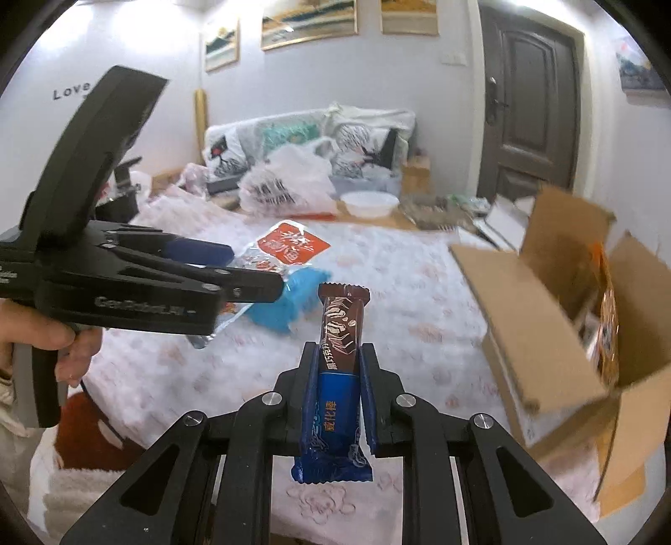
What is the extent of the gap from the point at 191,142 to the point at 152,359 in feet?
7.943

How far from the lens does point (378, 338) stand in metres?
0.271

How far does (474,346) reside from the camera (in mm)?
253

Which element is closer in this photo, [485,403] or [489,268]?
[489,268]

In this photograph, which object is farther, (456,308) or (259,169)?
(259,169)

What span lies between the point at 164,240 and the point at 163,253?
0.033 ft

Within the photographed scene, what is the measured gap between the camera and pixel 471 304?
31.4 centimetres

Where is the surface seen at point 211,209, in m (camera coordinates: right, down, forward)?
(-0.320, -0.201, 0.601)

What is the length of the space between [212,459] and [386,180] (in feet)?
5.119

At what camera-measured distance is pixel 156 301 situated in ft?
0.274

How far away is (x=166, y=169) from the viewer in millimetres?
1698

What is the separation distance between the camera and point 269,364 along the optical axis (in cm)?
24.3

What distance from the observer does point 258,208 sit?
1.912ft

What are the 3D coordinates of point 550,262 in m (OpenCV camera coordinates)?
(0.212, -0.024, 0.187)

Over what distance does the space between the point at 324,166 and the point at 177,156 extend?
200.2 cm

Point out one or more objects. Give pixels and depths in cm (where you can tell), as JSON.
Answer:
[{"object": "blue packet", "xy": [294, 298], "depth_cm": 26.9}, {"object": "open cardboard box", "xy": [545, 327], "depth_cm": 11.2}, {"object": "orange packet", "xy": [608, 319]}, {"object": "chocolate wafer bar", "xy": [338, 356], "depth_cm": 11.8}]

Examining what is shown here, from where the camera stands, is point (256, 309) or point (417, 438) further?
point (256, 309)

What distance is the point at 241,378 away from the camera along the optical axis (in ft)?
0.743
